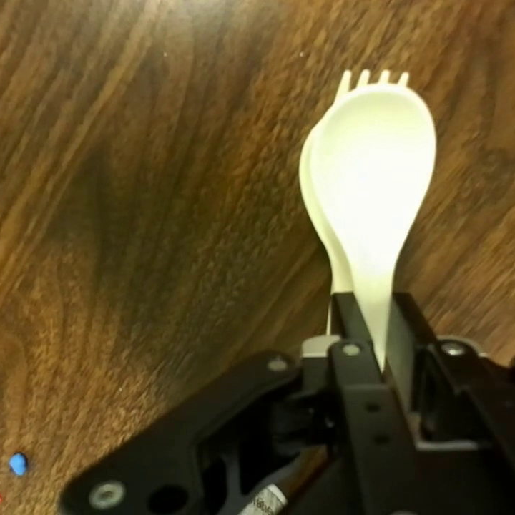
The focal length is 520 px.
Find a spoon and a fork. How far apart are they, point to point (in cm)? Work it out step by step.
Spoon: pixel (374, 164), depth ~ 16.1 cm
Fork: pixel (346, 84), depth ~ 17.0 cm
Offset across the image ~ 2.9 cm
Depth offset = 17.0 - 16.1 = 0.9 cm
Straight-line distance = sqrt(offset across the image**2 + depth offset**2) = sqrt(2.9**2 + 0.9**2) = 3.0 cm
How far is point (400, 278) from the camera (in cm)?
21.0
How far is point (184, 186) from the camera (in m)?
0.19
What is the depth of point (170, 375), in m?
0.22
